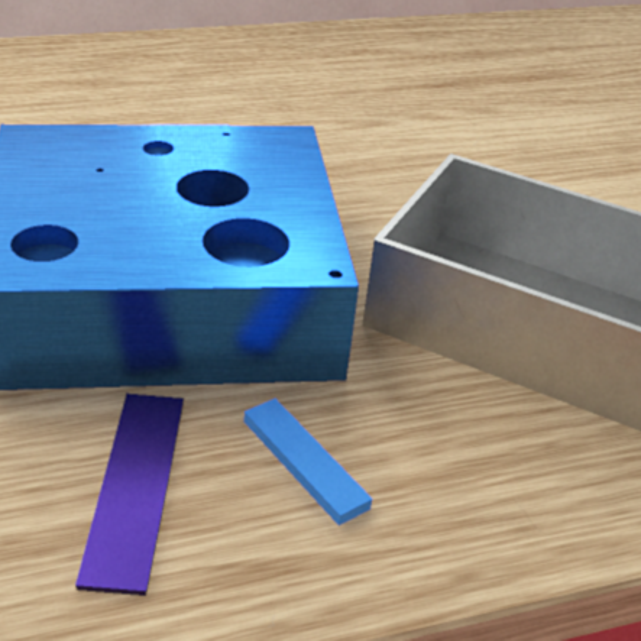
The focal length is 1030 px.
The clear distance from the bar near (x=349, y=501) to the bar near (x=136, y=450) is 2.8 centimeters.
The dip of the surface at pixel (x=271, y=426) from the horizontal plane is 1 degree.
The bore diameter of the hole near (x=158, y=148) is 1.7 centimeters.
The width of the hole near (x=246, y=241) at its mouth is 4.1 centimeters.
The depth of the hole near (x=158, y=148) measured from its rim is 0.4 centimeters.
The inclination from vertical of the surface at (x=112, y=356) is 0 degrees.
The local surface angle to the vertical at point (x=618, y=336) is 0 degrees.
